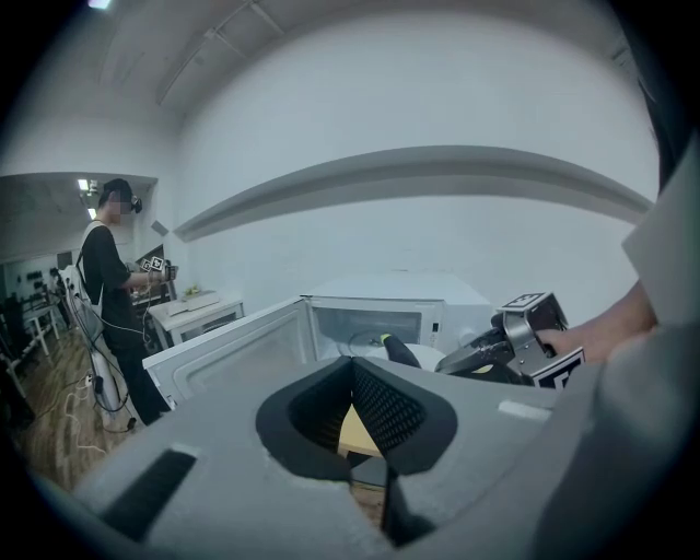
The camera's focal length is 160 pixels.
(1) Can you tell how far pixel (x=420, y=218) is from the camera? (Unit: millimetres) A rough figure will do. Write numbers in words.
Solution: seven hundred seven millimetres
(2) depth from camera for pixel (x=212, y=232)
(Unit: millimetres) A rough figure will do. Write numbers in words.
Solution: one thousand two hundred twenty-two millimetres
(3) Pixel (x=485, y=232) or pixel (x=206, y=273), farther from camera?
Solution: pixel (x=206, y=273)
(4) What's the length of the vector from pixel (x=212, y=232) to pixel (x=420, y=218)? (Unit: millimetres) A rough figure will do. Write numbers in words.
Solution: one thousand six hundred seventy-two millimetres
